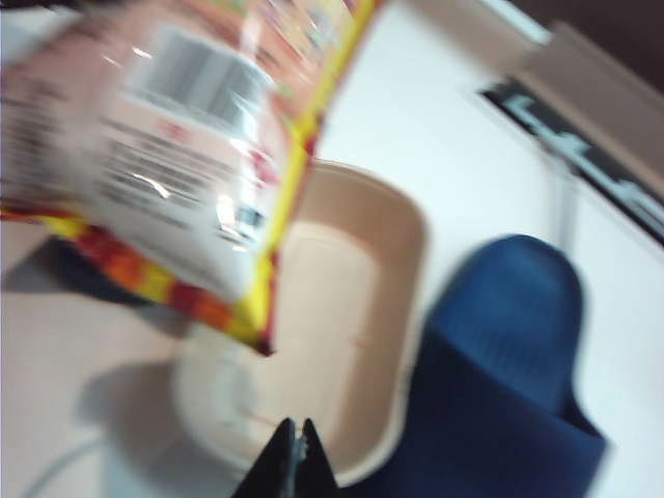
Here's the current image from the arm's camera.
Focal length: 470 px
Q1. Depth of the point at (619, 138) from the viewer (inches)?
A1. 18.8 inches.

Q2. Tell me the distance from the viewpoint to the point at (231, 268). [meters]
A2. 0.131 meters.

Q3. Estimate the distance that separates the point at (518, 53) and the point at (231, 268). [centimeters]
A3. 50.8 centimeters.

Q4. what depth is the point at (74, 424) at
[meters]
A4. 0.237 meters.

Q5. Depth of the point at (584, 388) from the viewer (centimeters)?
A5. 32.1 centimeters.

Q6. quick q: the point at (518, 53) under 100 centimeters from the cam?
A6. Yes.

